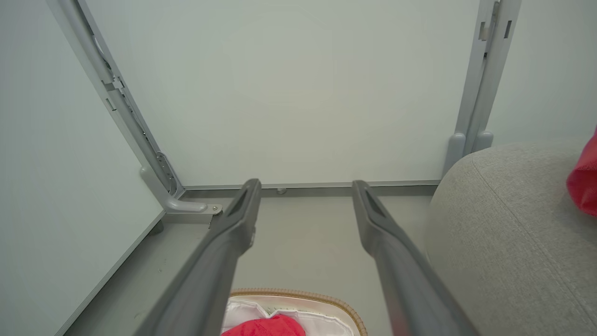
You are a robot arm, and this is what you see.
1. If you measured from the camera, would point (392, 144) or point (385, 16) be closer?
point (385, 16)
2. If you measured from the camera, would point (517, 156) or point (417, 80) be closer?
point (517, 156)
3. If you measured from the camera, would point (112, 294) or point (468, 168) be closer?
point (468, 168)
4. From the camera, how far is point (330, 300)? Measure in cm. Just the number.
36
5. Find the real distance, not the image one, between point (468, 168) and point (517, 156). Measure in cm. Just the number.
6
